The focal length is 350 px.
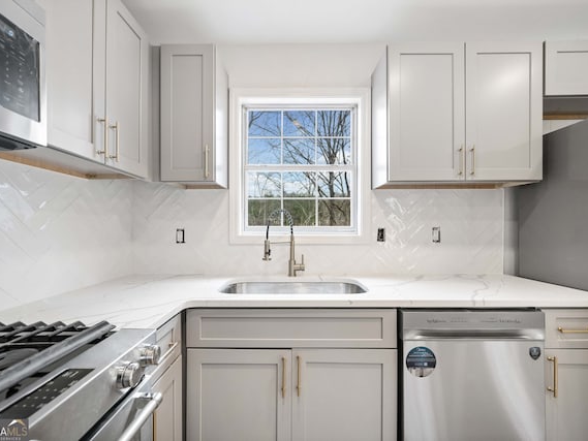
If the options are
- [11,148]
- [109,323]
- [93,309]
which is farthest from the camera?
[93,309]

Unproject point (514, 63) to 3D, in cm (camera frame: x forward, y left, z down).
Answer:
(196, -124, -89)

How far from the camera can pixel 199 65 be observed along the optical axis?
200 cm

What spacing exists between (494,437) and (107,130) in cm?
224

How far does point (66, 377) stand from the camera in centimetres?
74

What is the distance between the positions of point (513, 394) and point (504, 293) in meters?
0.46

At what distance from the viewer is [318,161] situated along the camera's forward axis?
2569 mm

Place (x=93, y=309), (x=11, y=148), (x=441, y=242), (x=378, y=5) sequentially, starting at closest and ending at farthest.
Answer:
(x=11, y=148)
(x=93, y=309)
(x=378, y=5)
(x=441, y=242)

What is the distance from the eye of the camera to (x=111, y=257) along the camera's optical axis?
6.99 feet

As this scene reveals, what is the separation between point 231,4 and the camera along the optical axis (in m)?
1.93

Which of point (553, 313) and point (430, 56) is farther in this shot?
point (430, 56)

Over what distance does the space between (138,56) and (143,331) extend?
1469 mm

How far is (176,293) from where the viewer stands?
1739 mm

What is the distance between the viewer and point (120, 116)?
1642 millimetres

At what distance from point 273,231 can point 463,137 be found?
134cm

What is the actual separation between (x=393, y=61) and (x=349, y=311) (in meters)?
1.40

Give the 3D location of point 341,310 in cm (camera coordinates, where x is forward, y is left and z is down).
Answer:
(166, -23, 43)

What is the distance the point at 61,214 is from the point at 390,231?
1919 millimetres

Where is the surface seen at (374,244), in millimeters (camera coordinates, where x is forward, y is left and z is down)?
(2364, -549, 162)

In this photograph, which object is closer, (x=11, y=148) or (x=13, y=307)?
(x=11, y=148)

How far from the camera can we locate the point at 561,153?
1.91 meters

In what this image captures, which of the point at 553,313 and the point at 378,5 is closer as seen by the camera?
the point at 553,313

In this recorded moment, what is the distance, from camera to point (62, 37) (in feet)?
3.98
